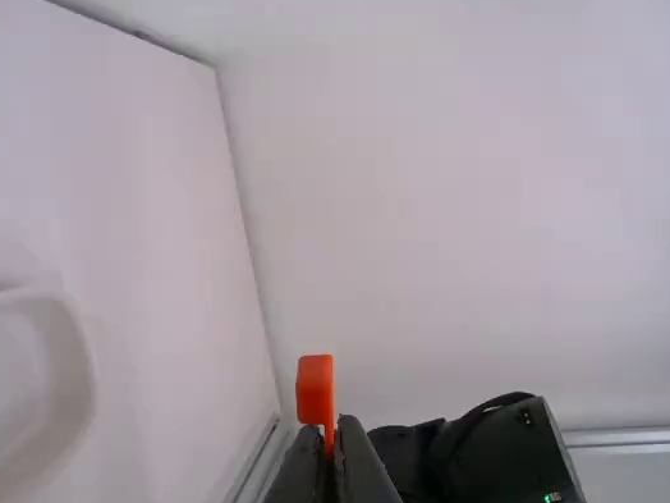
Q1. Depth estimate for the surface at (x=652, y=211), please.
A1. 84.0 cm

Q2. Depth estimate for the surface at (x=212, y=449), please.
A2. 71.8 cm

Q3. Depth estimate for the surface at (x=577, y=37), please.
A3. 81.3 cm

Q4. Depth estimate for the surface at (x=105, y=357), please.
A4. 51.6 cm

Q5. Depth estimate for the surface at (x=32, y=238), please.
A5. 44.2 cm

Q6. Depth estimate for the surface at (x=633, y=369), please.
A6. 89.4 cm

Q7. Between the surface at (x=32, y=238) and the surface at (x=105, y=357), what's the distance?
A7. 14.7 cm

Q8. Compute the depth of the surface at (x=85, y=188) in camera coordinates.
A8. 52.3 cm

